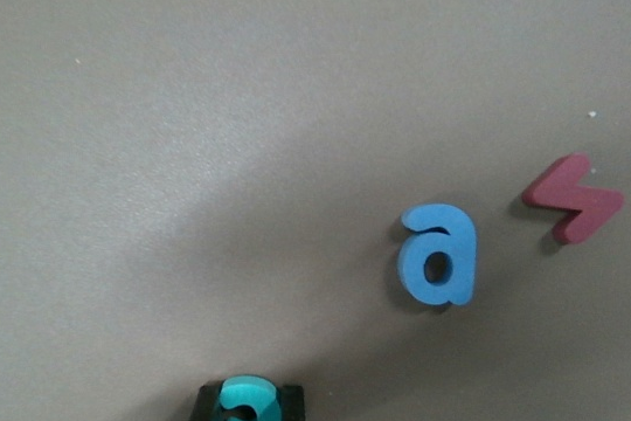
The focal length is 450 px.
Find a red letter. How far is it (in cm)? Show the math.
Pixel: (574, 199)
Edge pixels: (546, 170), (598, 227)
Size in pixels = sqrt((598 - 546)^2 + (227 - 170)^2) = 77 px
Physical size ≈ 2.6 cm
Depth = focal length * physical size / size in pixels = 450 * 2.6 / 77 = 15.2 cm
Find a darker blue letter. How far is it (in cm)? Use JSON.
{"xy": [438, 255], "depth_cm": 15.4}
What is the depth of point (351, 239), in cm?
15.5
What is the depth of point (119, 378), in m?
0.159
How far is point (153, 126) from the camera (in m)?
0.153
